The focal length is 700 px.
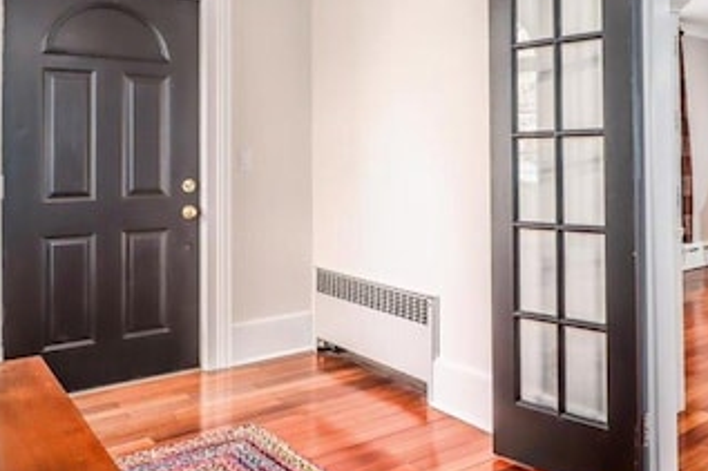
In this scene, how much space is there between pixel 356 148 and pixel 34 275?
1645mm

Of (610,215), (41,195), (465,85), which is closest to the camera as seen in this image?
(610,215)

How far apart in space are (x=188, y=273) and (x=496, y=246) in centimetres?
192

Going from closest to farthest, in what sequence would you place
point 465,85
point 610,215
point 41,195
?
point 610,215
point 465,85
point 41,195

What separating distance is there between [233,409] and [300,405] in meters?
0.29

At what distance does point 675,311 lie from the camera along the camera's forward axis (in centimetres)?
252

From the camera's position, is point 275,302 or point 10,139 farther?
point 275,302

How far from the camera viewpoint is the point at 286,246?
4.24m

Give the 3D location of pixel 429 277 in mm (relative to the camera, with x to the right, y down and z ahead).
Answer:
(371, 194, 3354)

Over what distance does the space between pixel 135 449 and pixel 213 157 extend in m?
1.57

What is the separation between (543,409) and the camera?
259cm

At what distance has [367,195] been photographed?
12.5ft

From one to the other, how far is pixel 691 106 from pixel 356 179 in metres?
4.35

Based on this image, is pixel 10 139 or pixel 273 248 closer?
pixel 10 139

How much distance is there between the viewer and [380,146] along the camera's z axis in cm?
365

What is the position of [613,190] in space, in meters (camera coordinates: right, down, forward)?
(0.87, -0.15, 2.25)

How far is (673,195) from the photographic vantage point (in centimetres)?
236

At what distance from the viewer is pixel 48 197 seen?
361cm

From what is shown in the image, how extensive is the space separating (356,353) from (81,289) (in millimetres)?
1408

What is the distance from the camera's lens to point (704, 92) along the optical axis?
662cm

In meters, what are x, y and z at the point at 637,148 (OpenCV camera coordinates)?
(0.93, -0.28, 2.18)

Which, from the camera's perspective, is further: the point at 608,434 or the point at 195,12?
the point at 195,12

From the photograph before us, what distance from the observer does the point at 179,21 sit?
12.6ft
